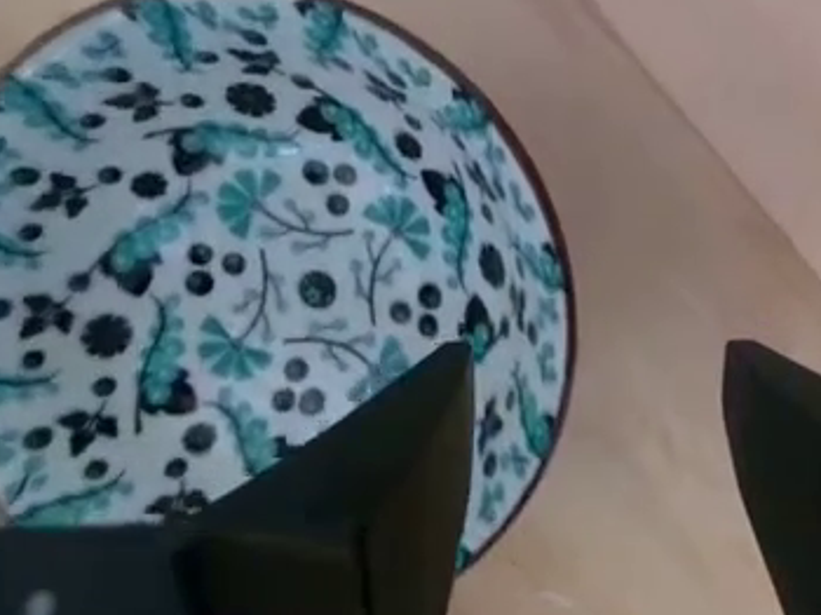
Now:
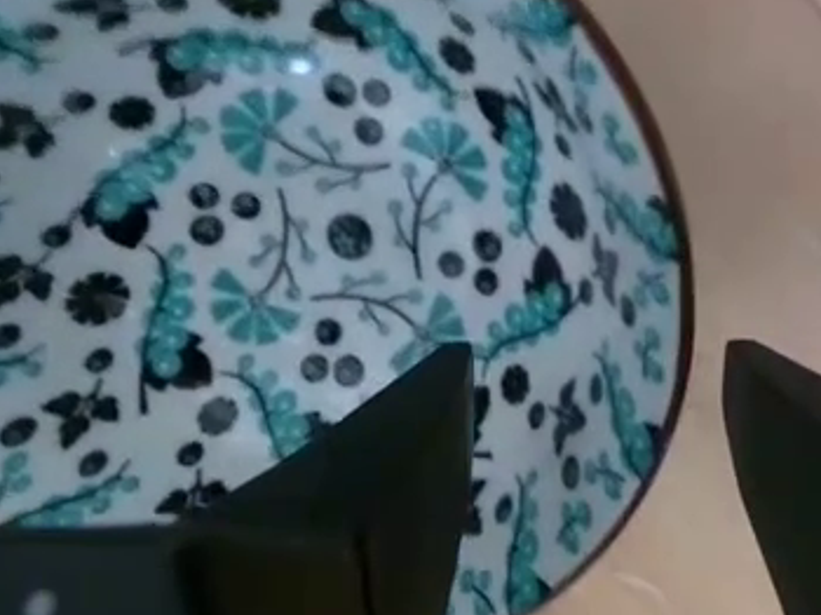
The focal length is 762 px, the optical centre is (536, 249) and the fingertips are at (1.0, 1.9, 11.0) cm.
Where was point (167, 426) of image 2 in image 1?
[157, 444]
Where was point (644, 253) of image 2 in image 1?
[542, 287]
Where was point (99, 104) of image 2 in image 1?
[124, 177]
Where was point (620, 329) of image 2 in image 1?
[527, 349]
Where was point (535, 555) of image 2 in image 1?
[461, 530]
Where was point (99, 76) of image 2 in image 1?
[128, 155]
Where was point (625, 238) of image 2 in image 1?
[529, 278]
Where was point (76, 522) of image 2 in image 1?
[80, 516]
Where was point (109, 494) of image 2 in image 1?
[108, 494]
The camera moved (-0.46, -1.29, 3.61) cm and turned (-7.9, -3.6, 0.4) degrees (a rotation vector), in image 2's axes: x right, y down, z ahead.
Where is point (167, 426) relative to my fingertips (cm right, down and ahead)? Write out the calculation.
Same point in image 1: (157, 444)
Lens distortion: small
With the camera's turn undone = (157, 444) rotated by (7.9, 3.6, -0.4) degrees = (224, 334)
Shift in y = 334 − 426 = -92 px
Pixels from centre = 334 − 249 = 85 px
Depth = (focal length × move down − pixels from centre × move ahead) / shift = (762 × (-1.29) − 85 × 3.61) / (-92) = (-982.98 − 306.85) / (-92) = -1289.83 / (-92) = 14.0 cm
Right of the camera = (x − centre x) × depth / focal length = (167 − 536) × 14.0 / 762 = -6.8 cm
Down from the camera = (y − centre y) × depth / focal length = (426 − 249) × 14.0 / 762 = 3.3 cm
Offset = (right, down, depth) − fingertips = (-6.8, 3.3, 14.0) − (1.0, 1.9, 11.0) = (-7.8, 1.4, 3.0) cm
Would the fingertips close on that exact spot? no
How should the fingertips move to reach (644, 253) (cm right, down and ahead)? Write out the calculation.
Same point in image 1: (542, 287)
Lens distortion: small
With the camera's turn undone = (542, 287) rotated by (7.9, 3.6, -0.4) degrees = (590, 181)
Shift in y = 181 − 253 = -72 px
Pixels from centre = 181 − 249 = -68 px
Depth = (focal length × move down − pixels from centre × move ahead) / shift = (762 × (-1.29) − (-68) × 3.61) / (-72) = (-982.98 − (-245.48)) / (-72) = -737.5 / (-72) = 10.2 cm
Right of the camera = (x − centre x) × depth / focal length = (644 − 536) × 10.2 / 762 = 1.4 cm
Down from the camera = (y − centre y) × depth / focal length = (253 − 249) × 10.2 / 762 = 0.1 cm
Offset = (right, down, depth) − fingertips = (1.4, 0.1, 10.2) − (1.0, 1.9, 11.0) = (0.4, -1.8, -0.8) cm
Would the fingertips close on that exact spot? no
